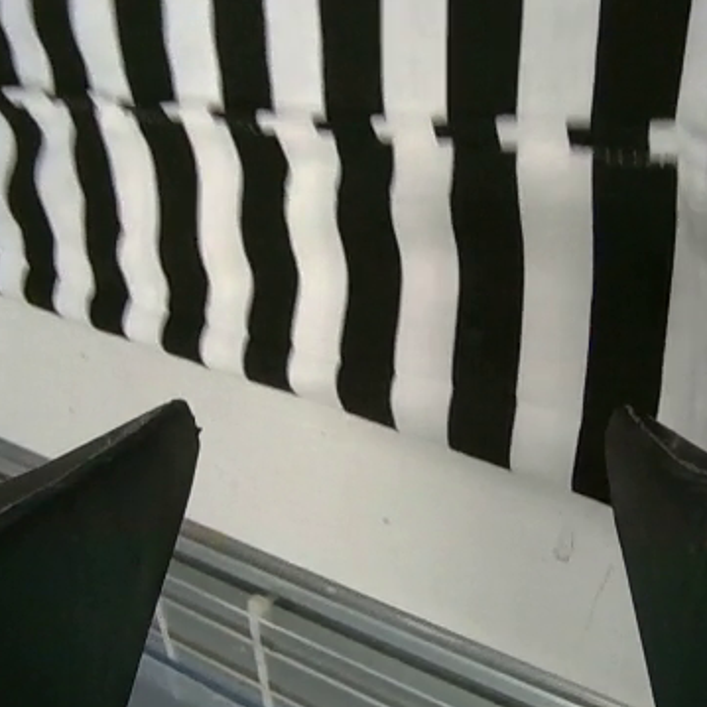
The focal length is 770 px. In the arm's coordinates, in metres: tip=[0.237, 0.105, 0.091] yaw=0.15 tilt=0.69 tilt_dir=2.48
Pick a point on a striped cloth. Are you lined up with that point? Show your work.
Striped cloth: at (310, 125)
Spot straight below the gripper: (543, 307)
Error right in the image ≈ -0.075 m
Error up in the image ≈ 0.042 m
Image right, in the arm's axes = (cos(yaw), sin(yaw)) = (cos(0.15), sin(0.15)) = (0.989, 0.149)
Image up, in the arm's axes = (-sin(yaw), cos(yaw)) = (-0.149, 0.989)
Move = error right · image right + error up · image up = -0.075 · (0.989, 0.149) + 0.042 · (-0.149, 0.989) = (-0.080, 0.030) m
New position = tip + move = (0.237, 0.105) + (-0.080, 0.030) = (0.157, 0.135) m
Distance to move = √((-0.080)² + 0.030²) = 0.085 m
Lined up (within 0.02 m)? 0.085 ≥ 0.02, so no
